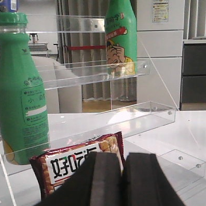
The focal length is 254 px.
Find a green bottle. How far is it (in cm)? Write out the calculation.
Pixel: (19, 93)
Endpoints: (9, 11), (28, 162)
Apparent size = √((28 - 9)² + (162 - 11)²) = 152 px
Physical size ≈ 19.7 cm
Distance from the camera = focal length × physical size / apparent size = 254 × 19.7 / 152 = 32.9 cm
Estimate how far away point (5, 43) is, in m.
0.328
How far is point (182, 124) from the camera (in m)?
0.811
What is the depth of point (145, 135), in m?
0.736
